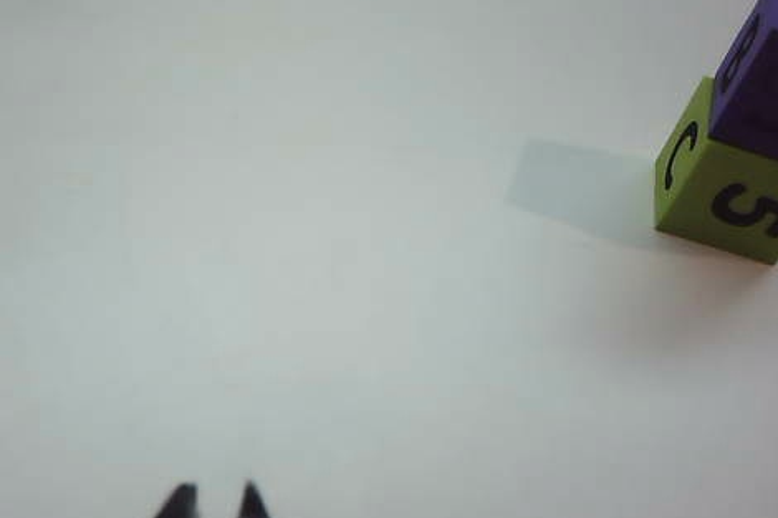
Please say if the green block located at (725, 196) is on the left or right of the tool.
Right
How far away from the fingertips is the purple block located at (762, 78)?
Approx. 27 centimetres
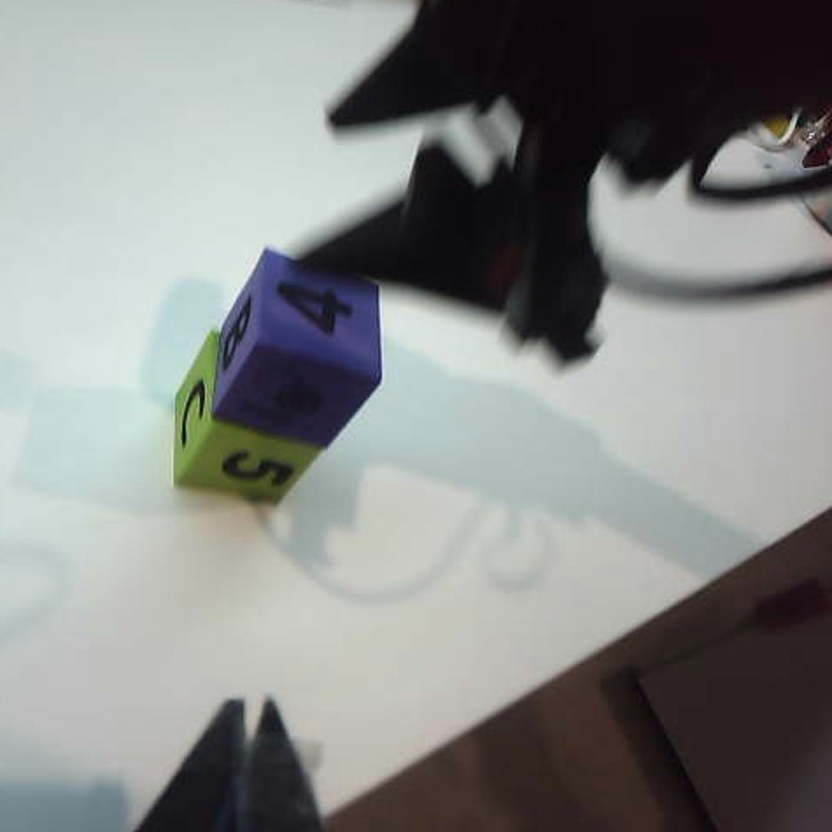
Please say if the green block located at (218, 454) is on the left or right of the tool.
Left
How far away from the fingertips is the purple block located at (300, 333)?
Approx. 20 centimetres
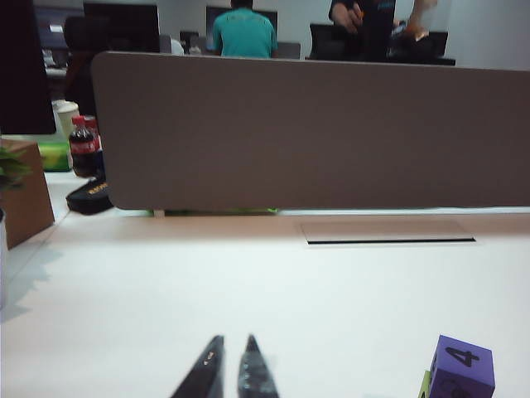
Please say if the purple block located at (462, 365) is on the left or right of the tool.
Right
How far away from the fingertips is the green block located at (424, 383)?
Approx. 40 centimetres
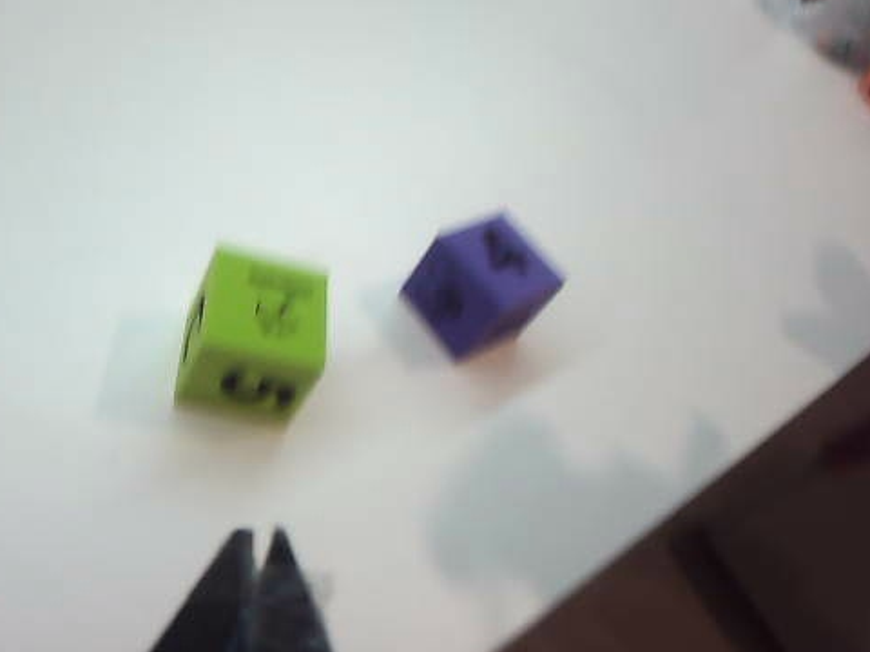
Please say if the purple block located at (479, 285) is on the left or right of the tool.
Right
How far away from the fingertips is the green block located at (258, 317)?
Approx. 23 centimetres
